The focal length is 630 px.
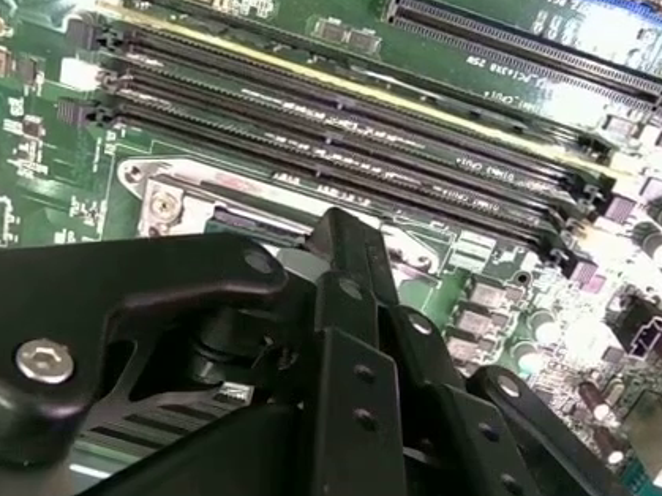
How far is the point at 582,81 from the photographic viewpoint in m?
0.169

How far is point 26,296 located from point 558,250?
150 millimetres

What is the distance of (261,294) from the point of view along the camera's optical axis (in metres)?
0.108

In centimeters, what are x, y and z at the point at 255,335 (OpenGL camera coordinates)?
(-1.3, -1.6, -11.0)

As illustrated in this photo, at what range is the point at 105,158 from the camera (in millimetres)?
191

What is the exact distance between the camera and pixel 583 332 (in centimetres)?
21.2

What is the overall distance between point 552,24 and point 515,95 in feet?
0.065

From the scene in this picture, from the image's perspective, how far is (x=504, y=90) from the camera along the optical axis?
7.10 inches

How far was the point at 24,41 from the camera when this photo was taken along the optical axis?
0.178 metres

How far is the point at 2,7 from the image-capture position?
0.174 m

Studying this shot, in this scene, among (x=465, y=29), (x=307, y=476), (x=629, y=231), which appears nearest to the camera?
(x=307, y=476)

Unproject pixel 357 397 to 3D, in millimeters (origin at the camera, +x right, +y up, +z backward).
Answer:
(4, -21, -87)

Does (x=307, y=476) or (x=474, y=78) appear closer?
(x=307, y=476)

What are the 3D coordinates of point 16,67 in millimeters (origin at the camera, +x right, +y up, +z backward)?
(-91, 53, -180)

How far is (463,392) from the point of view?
104 millimetres

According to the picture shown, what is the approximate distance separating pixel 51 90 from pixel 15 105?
0.013m

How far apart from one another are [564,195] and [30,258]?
0.152 m

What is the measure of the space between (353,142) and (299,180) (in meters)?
0.020

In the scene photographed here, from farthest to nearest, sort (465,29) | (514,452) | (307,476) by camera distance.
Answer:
(465,29), (514,452), (307,476)

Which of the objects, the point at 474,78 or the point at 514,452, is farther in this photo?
the point at 474,78

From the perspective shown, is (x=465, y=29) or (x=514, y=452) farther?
(x=465, y=29)

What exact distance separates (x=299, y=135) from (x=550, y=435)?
109 millimetres

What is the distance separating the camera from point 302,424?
84mm
